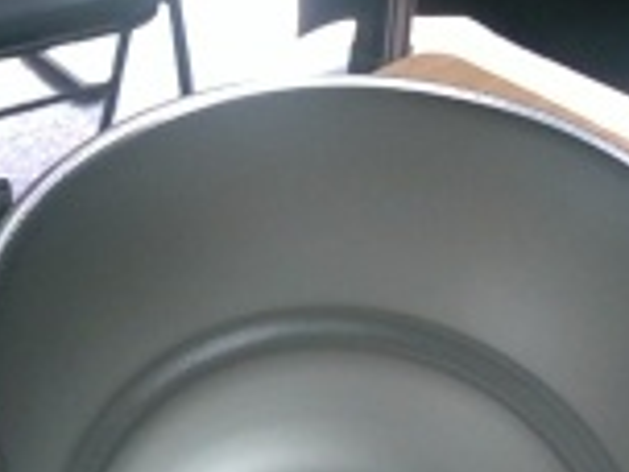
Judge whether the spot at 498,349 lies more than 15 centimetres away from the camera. No.
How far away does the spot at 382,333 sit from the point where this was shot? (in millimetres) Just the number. 121
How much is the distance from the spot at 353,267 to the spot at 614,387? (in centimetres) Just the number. 3.4
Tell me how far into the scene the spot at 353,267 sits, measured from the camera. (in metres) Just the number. 0.114
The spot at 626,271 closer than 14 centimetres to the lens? Yes.
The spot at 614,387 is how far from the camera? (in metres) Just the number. 0.102
